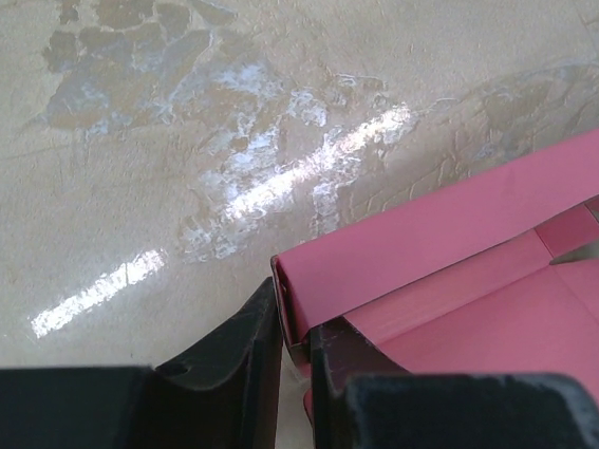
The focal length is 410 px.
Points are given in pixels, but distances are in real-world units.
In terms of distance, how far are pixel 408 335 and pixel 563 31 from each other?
178mm

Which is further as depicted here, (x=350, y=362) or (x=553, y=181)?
(x=553, y=181)

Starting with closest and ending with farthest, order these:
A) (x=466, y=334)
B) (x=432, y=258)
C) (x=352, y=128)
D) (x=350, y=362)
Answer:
(x=350, y=362), (x=432, y=258), (x=466, y=334), (x=352, y=128)

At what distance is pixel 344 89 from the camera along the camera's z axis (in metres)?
0.197

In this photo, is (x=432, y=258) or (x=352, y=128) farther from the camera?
(x=352, y=128)

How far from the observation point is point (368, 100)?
0.647 feet

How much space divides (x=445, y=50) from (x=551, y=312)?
0.443 feet

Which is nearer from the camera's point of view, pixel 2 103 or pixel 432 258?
pixel 432 258

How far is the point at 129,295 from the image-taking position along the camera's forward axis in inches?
7.20

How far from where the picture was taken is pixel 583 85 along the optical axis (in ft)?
0.674

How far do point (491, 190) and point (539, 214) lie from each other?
0.046ft

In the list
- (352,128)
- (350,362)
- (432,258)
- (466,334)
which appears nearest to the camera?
(350,362)

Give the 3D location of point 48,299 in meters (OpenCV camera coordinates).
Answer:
(-0.108, 0.032, 0.181)

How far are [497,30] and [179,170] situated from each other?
6.86 inches

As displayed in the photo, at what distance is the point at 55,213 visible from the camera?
0.603ft

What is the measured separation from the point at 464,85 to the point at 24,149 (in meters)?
0.207

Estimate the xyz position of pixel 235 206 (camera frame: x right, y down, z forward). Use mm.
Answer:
(-29, -8, 189)

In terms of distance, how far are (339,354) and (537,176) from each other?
0.080 metres

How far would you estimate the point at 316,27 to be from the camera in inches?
7.81

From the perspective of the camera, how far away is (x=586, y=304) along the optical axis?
0.587 feet

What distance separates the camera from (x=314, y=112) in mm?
195

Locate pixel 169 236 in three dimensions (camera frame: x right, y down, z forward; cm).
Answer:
(-5.8, 0.5, 18.6)

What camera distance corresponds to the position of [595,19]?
0.209 metres
